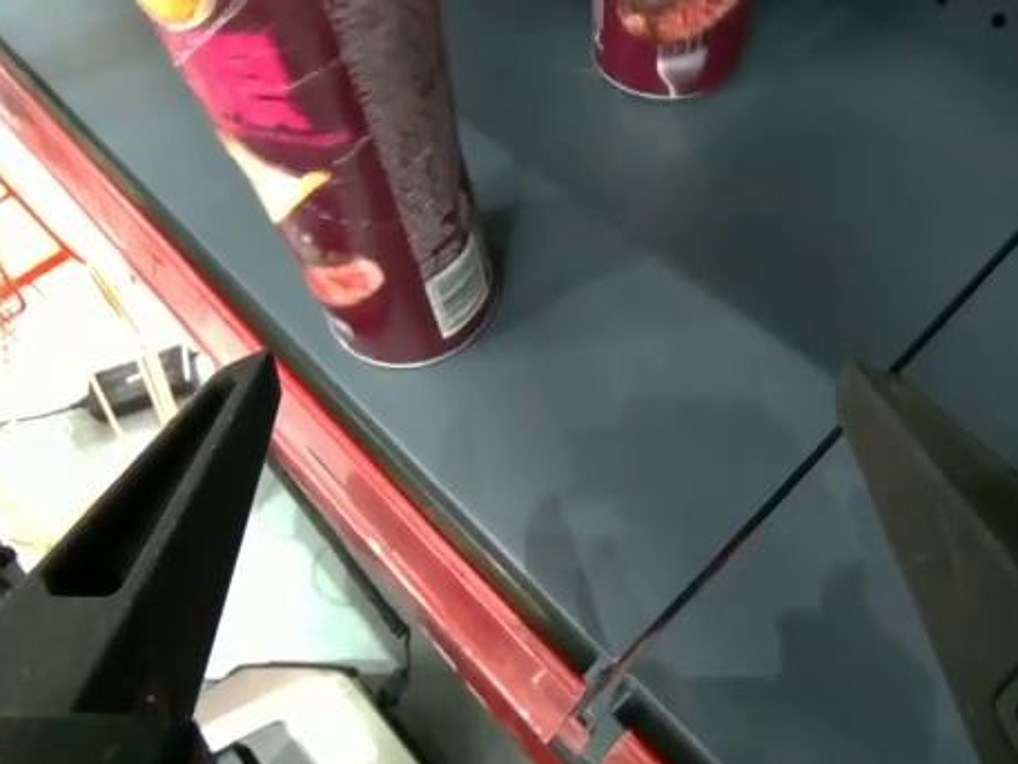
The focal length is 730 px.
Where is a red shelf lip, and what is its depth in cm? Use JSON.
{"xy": [393, 544], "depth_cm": 27.5}
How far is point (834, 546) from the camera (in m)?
0.232
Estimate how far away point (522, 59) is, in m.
0.354
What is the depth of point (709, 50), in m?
0.303
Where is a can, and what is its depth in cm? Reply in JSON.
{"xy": [368, 181], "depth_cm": 19.1}
